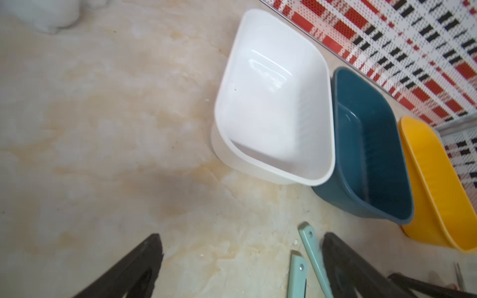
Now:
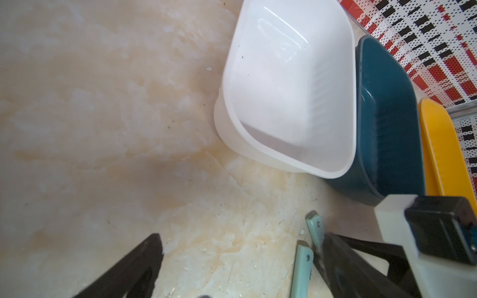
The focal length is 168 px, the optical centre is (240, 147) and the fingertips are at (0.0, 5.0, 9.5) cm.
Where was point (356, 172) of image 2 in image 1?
[338, 180]
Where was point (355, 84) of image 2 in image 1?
[332, 105]
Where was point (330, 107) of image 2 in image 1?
[313, 126]
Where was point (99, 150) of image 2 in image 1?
[116, 166]
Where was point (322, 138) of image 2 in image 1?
[307, 152]
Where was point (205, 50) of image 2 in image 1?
[204, 86]
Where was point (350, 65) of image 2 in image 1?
[326, 90]
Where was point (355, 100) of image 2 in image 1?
[332, 119]
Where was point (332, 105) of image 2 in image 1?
[314, 125]
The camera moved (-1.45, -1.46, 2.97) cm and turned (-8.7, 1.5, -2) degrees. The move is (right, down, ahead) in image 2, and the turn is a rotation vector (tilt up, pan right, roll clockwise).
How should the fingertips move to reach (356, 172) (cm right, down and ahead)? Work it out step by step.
Match in image 1: (338, 180)
Lens distortion: small
Corrected for the turn = (338, 180) rotated by (8.7, -1.5, 2) degrees = (330, 157)
Shift in x = 330 − 356 = -26 px
Pixels from centre = 330 − 240 = 90 px
Depth = (focal length × move right − pixels from centre × move ahead) / shift = (168 × (-1.45) − 90 × 2.97) / (-26) = (-243.6 − 267.3) / (-26) = -510.9 / (-26) = 19.6 cm
Right of the camera = (x − centre x) × depth / focal length = (356 − 240) × 19.6 / 168 = 13.5 cm
Down from the camera = (y − centre y) × depth / focal length = (172 − 147) × 19.6 / 168 = 2.9 cm
Offset = (right, down, depth) − fingertips = (13.5, 2.9, 19.6) − (0.0, 5.0, 9.5) = (13.5, -2.1, 10.1) cm
Between the fingers? no
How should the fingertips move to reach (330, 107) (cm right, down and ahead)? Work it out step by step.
Match in image 1: (313, 126)
Lens distortion: small
Corrected for the turn = (313, 126) rotated by (8.7, -1.5, 2) degrees = (311, 102)
Shift in x = 311 − 330 = -19 px
Pixels from centre = 311 − 240 = 71 px
Depth = (focal length × move right − pixels from centre × move ahead) / shift = (168 × (-1.45) − 71 × 2.97) / (-19) = (-243.6 − 210.87) / (-19) = -454.47 / (-19) = 23.9 cm
Right of the camera ≈ 12.8 cm
Down from the camera ≈ -5.3 cm
Offset = (right, down, depth) − fingertips = (12.8, -5.3, 23.9) − (0.0, 5.0, 9.5) = (12.8, -10.3, 14.4) cm
Between the fingers? no
